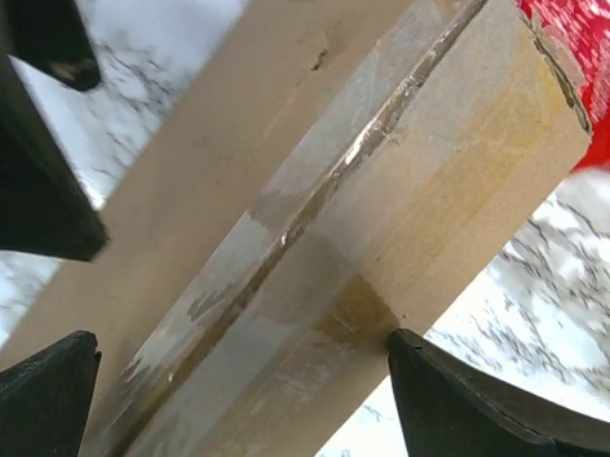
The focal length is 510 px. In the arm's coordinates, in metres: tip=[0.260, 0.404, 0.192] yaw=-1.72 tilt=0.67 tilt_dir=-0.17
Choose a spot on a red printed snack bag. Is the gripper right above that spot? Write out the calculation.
Red printed snack bag: pixel (608, 8)
Where the gripper would land: (241, 342)
Gap right in the image ≈ 0.175 m
Gap up in the image ≈ 0.124 m
Image right, in the arm's axes = (cos(yaw), sin(yaw)) = (cos(-1.72), sin(-1.72)) = (-0.149, -0.989)
Image up, in the arm's axes = (-sin(yaw), cos(yaw)) = (0.989, -0.149)
Move = gap right × image right + gap up × image up = 0.175 × (-0.149, -0.989) + 0.124 × (0.989, -0.149) = (0.097, -0.192) m
New position = tip + move = (0.260, 0.404) + (0.097, -0.192) = (0.357, 0.212) m
Distance to move = √(0.097² + (-0.192)²) = 0.215 m
Lined up (within 0.02 m)? 0.215 ≥ 0.02, so no
